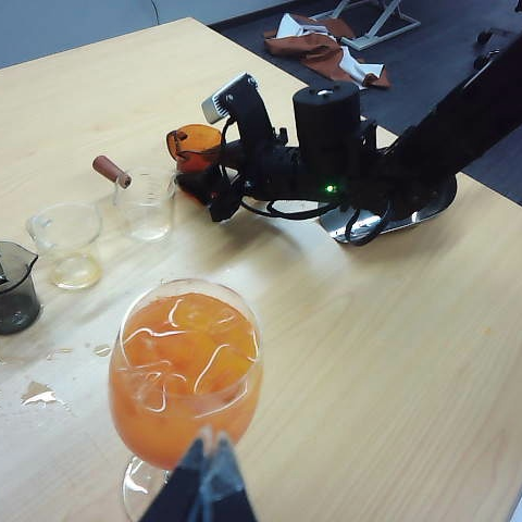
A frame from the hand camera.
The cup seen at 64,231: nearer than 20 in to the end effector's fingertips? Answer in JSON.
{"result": true}
